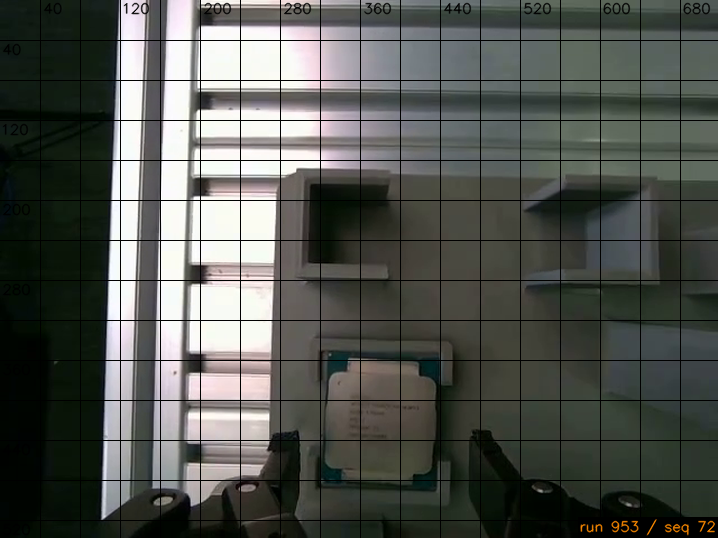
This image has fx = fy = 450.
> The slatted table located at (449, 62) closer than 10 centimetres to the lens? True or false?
false
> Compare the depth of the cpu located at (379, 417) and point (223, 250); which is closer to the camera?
cpu located at (379, 417)
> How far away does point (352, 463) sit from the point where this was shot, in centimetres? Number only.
17.4
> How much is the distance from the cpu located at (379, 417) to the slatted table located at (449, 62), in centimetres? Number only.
15.9
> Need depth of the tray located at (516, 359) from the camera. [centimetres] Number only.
19.0
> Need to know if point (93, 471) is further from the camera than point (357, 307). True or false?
true
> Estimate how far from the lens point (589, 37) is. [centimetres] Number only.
20.2
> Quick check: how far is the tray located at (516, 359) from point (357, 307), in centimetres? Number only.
7.2
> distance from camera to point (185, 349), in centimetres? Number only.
20.0
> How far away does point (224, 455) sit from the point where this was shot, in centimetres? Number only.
19.8
